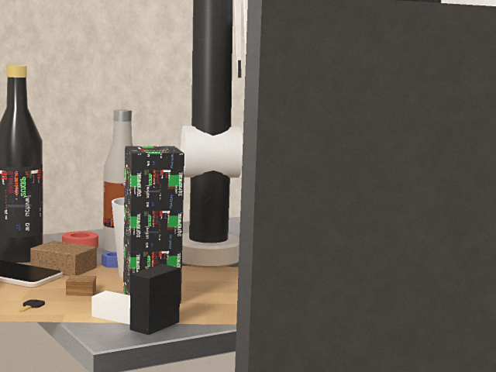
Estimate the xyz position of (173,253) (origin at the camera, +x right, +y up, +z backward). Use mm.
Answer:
(-99, -89, -1185)

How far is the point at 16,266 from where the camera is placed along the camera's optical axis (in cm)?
132.1

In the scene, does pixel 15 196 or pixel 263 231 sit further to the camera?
pixel 15 196

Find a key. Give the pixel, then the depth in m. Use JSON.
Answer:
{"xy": [32, 304], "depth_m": 1.164}

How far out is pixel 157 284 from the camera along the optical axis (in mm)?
1077

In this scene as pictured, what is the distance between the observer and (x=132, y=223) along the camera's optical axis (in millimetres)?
1163

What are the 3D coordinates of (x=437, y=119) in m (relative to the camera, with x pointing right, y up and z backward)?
(0.159, 0.056, -0.746)

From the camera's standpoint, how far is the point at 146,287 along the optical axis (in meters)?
1.067

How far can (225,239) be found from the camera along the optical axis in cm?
141.2

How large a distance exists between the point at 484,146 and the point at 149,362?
1.598ft

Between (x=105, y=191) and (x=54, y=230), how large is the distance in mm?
3228

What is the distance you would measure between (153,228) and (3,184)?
0.314 m

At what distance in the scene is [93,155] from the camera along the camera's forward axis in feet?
14.329

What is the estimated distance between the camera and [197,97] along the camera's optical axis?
1375mm

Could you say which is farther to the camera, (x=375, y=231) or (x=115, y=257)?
(x=115, y=257)

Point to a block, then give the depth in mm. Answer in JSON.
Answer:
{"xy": [111, 307], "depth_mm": 1120}

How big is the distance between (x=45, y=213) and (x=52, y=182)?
0.581 feet

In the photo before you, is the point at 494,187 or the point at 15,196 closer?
the point at 494,187

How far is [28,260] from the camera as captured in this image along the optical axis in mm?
1382
